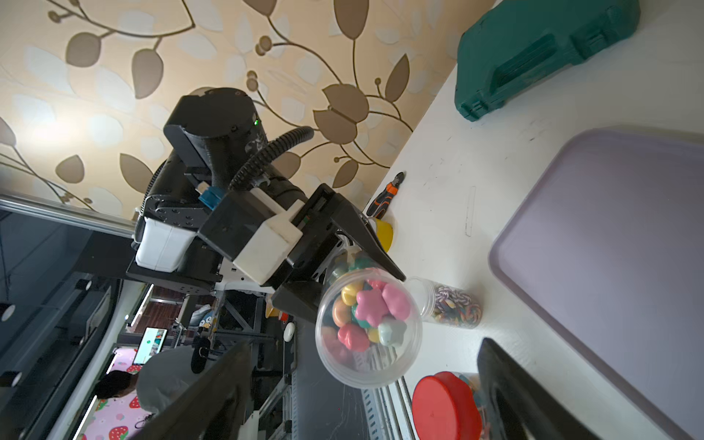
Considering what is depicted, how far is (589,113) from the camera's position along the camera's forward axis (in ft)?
1.076

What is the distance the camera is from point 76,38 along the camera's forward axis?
0.506 metres

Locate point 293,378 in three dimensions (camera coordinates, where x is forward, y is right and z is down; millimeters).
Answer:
(859, -226, 530)

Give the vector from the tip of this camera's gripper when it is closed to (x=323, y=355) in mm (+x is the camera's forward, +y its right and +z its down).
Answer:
(46, -20, 24)

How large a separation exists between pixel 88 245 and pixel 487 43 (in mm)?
1143

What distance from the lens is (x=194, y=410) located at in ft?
0.211

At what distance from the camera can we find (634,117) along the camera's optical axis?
287 millimetres

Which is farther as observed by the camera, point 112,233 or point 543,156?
point 112,233

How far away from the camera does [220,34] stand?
21.33 inches

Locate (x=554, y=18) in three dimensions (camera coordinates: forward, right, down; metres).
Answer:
(0.351, 0.281, -0.263)

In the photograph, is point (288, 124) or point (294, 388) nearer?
point (288, 124)

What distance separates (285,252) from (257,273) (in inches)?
0.73

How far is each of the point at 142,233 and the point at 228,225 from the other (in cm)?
30.0

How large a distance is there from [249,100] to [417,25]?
0.560 metres

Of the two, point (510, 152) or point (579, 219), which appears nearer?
point (579, 219)

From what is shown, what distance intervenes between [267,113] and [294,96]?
83mm

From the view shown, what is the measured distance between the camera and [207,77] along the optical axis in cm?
58.0

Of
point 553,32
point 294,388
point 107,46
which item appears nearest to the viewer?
point 553,32

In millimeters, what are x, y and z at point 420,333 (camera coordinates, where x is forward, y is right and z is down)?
(146, 37, 66)

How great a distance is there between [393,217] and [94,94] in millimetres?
744

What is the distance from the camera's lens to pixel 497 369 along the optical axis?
0.081 m

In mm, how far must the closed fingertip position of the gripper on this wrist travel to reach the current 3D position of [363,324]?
59

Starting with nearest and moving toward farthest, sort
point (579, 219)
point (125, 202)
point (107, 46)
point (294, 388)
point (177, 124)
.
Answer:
1. point (177, 124)
2. point (579, 219)
3. point (107, 46)
4. point (125, 202)
5. point (294, 388)

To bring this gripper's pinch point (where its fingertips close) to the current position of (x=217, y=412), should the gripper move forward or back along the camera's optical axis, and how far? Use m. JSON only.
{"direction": "back", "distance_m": 0.019}

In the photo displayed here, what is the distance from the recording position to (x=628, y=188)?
272mm

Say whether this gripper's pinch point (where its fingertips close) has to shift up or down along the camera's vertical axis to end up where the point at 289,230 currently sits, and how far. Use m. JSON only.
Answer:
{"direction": "up", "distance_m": 0.042}

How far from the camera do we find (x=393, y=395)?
464mm
